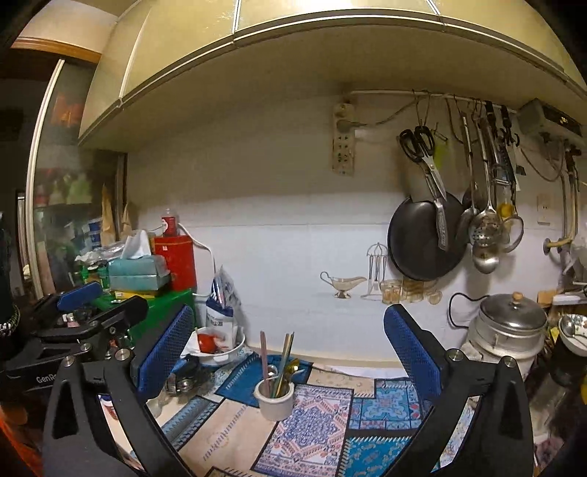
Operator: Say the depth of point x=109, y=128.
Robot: 540 mm
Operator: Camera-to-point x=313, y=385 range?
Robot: 578 mm
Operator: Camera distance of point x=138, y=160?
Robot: 831 mm
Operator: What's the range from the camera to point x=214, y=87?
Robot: 471 mm
